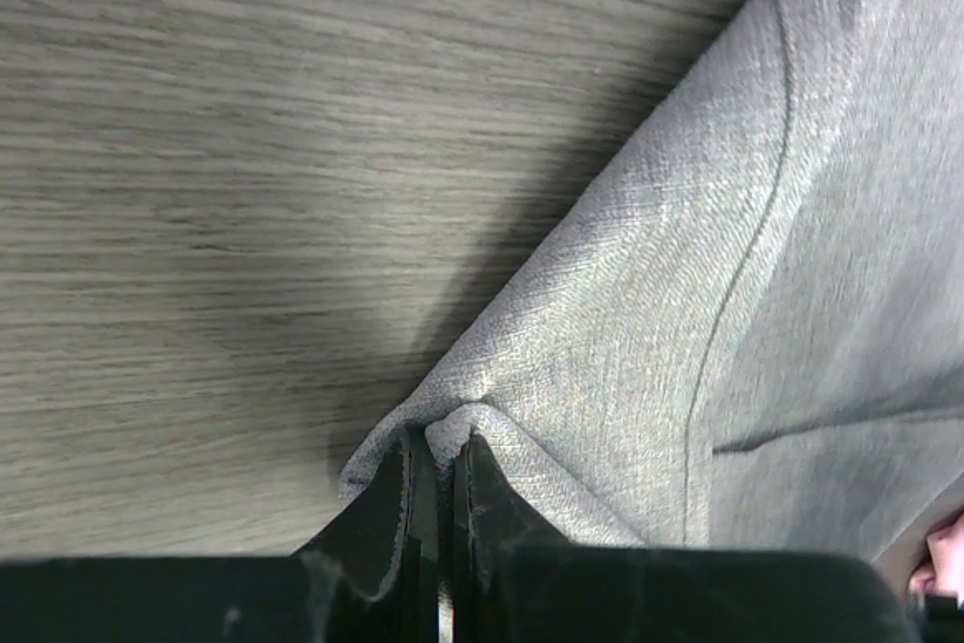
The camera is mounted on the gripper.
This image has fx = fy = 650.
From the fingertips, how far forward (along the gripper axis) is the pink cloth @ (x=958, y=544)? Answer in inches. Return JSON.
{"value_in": 2.3}

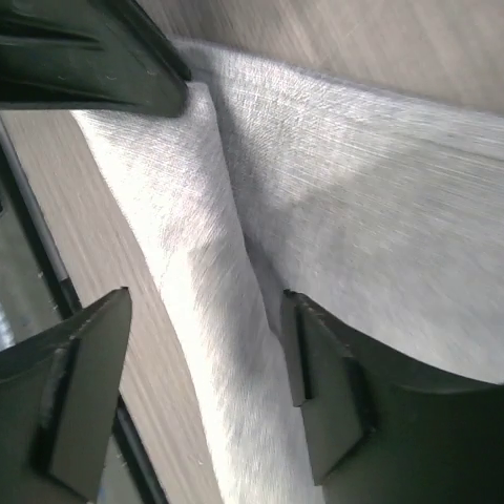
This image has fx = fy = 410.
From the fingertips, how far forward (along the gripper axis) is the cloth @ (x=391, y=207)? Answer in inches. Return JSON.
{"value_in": 0.8}

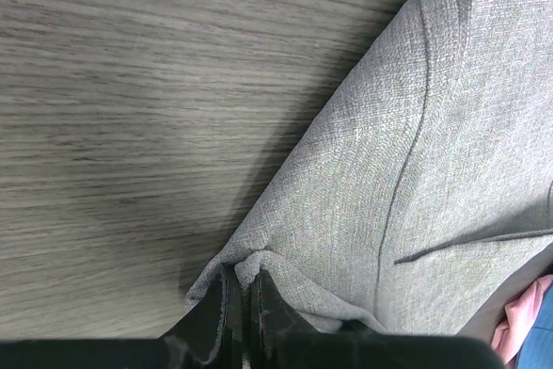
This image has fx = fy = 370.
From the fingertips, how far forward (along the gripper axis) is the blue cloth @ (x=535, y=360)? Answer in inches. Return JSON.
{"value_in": 1.9}

